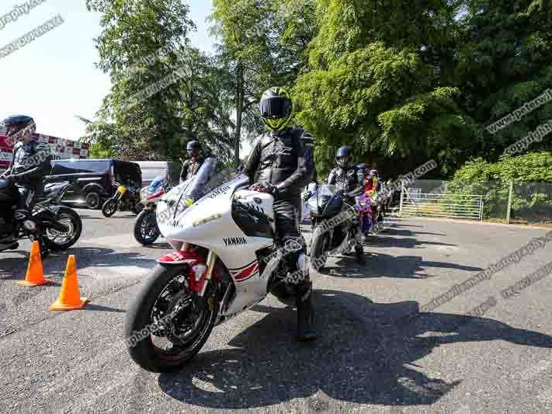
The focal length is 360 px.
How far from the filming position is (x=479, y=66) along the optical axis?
65.4 feet

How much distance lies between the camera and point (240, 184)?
9.86ft

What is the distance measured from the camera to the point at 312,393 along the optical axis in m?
2.26

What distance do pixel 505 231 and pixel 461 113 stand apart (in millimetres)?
9370

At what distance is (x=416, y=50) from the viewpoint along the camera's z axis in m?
20.4

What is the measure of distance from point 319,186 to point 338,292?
70.2 inches

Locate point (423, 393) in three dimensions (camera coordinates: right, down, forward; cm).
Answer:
(94, 119, 230)

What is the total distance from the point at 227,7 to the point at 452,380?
111 feet

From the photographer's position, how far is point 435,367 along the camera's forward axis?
8.61 ft

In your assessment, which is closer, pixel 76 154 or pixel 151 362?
pixel 151 362

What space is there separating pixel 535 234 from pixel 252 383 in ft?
42.9

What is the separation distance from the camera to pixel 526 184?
15.0 metres

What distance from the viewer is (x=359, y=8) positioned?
2050 cm

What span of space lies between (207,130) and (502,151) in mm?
20570

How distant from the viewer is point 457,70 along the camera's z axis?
66.8ft

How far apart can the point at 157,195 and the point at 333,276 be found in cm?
393

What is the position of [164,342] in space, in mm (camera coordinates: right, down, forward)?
(-837, 1023, 2665)

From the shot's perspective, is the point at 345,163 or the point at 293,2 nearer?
the point at 345,163

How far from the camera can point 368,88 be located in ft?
65.5

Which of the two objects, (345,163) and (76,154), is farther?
(76,154)

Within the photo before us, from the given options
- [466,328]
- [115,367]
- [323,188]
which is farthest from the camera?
[323,188]

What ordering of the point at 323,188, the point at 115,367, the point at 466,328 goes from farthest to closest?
the point at 323,188
the point at 466,328
the point at 115,367

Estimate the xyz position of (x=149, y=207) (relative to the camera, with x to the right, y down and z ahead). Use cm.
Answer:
(-257, 0, 717)
